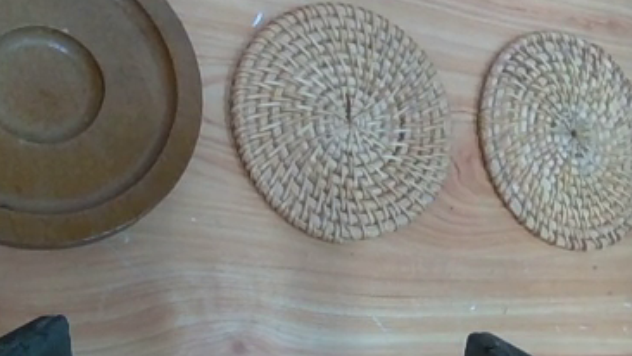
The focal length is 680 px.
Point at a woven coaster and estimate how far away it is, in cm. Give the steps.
Pixel: (339, 109)
Opposite edges: (340, 4), (340, 241)
Apparent size = 241 - 4 = 237 px
True size ~ 9.8 cm
Distance from the camera = focal length * true size / apparent size = 680 * 9.8 / 237 = 28.1 cm
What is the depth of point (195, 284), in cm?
24.4
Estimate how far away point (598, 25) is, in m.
0.343
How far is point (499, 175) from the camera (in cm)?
30.0
